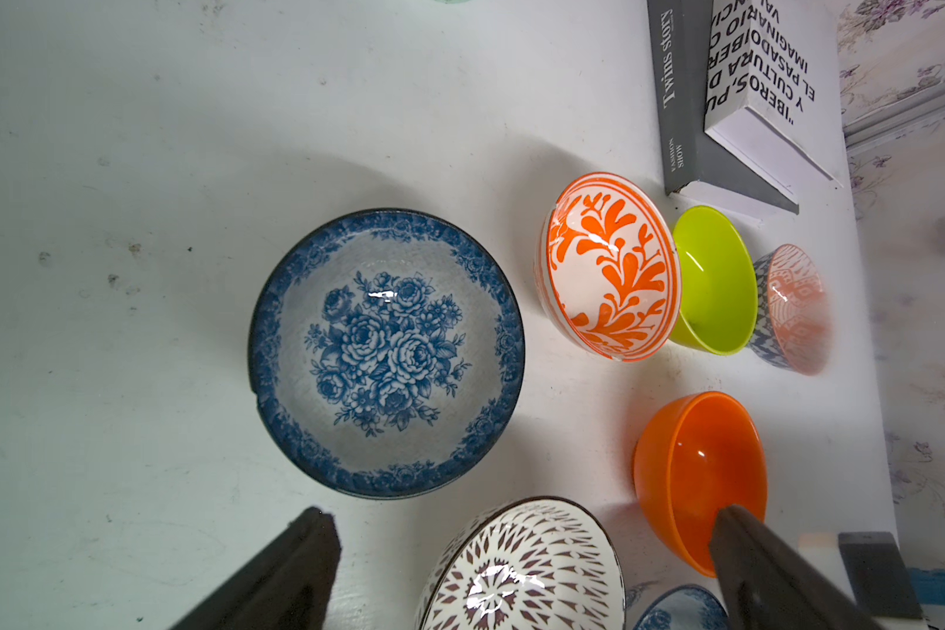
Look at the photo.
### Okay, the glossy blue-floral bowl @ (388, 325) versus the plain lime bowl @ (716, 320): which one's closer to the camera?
the glossy blue-floral bowl

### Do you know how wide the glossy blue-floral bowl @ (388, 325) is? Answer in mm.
Somewhere near 118 millimetres.

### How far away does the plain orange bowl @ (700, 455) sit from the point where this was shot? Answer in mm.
316 millimetres from the camera.

